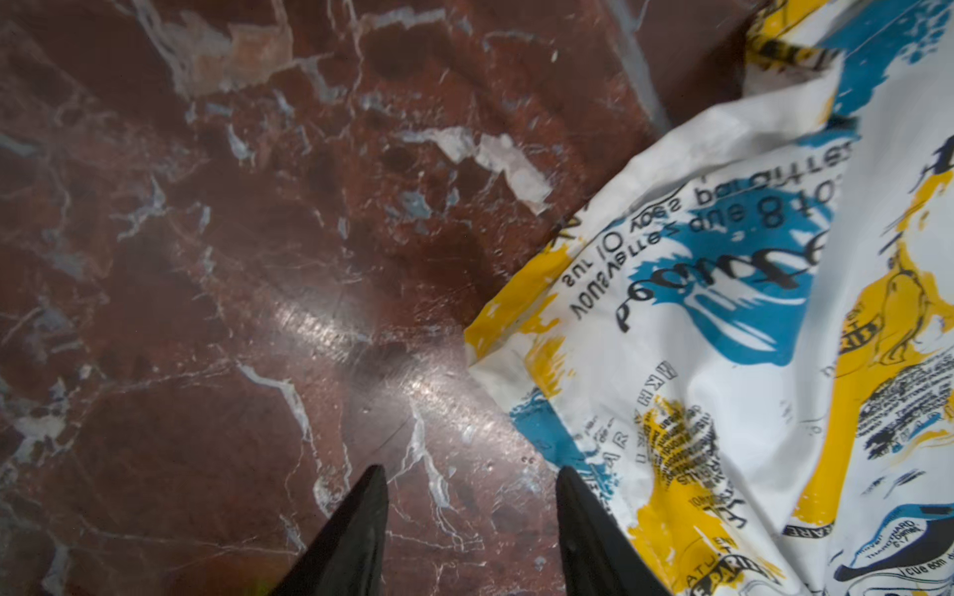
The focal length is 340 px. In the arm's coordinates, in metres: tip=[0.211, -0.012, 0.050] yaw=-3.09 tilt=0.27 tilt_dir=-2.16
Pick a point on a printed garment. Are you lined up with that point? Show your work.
Printed garment: pixel (713, 354)
Where the gripper would land: (453, 399)
Gap right in the picture ≈ 0.092 m
Gap up in the picture ≈ 0.023 m
Picture right, in the arm's axes = (cos(yaw), sin(yaw)) = (cos(-3.09), sin(-3.09)) = (-0.999, -0.052)
Picture up, in the arm's axes = (-sin(yaw), cos(yaw)) = (0.052, -0.999)
Move = gap right × picture right + gap up × picture up = 0.092 × (-0.999, -0.052) + 0.023 × (0.052, -0.999) = (-0.091, -0.028) m
New position = tip + move = (0.211, -0.012) + (-0.091, -0.028) = (0.120, -0.040) m
Distance to move = √((-0.091)² + (-0.028)²) = 0.095 m
Lined up (within 0.02 m)? 0.095 ≥ 0.02, so no
